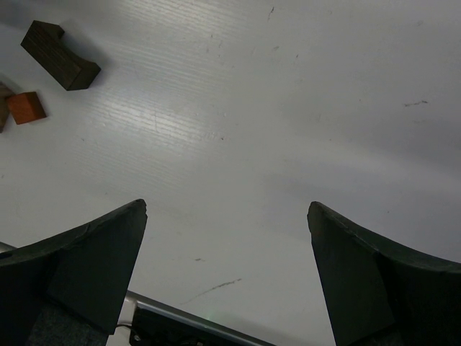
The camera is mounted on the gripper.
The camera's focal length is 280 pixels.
- With columns numbered from the left edge, is the column shift that would bring the small reddish block at (24, 104) to the centre negative or positive?
- Positive.
- Would you be wrong to say the dark brown block at (74, 72) is in neither the centre nor the right of the picture?
- No.
- After turning this image 90 degrees to the right, is the dark brown block at (74, 72) in the bottom or top half?
- Top.
